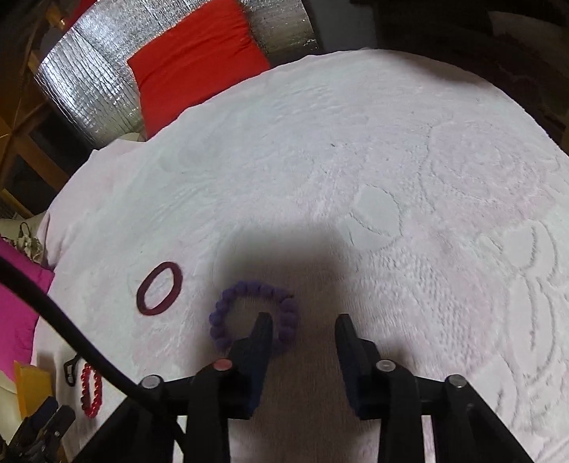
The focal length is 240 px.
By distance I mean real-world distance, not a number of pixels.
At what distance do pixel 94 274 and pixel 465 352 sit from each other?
408 mm

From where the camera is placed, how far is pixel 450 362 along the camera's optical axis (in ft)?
0.30

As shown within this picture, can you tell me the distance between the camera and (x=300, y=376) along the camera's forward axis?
117mm

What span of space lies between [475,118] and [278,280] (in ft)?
0.83

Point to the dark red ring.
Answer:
(159, 288)

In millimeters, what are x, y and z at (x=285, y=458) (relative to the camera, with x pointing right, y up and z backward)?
(-2, -121, -89)

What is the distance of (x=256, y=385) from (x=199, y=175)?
241mm

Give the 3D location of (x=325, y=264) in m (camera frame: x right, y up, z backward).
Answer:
(0.026, -0.021, -0.151)

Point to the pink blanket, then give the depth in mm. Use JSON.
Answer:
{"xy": [376, 143], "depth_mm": 193}

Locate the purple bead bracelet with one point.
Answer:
[254,317]

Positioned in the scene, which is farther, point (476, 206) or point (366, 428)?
point (476, 206)

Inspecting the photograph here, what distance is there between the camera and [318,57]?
0.41m

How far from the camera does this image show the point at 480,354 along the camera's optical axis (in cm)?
8.5

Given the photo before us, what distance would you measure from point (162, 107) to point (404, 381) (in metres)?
0.77

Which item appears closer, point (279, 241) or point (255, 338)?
point (255, 338)

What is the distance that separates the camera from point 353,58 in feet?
1.12

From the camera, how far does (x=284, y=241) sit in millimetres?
171

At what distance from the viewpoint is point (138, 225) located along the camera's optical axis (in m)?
0.27

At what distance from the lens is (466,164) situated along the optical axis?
0.15 m

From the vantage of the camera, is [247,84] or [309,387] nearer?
[309,387]
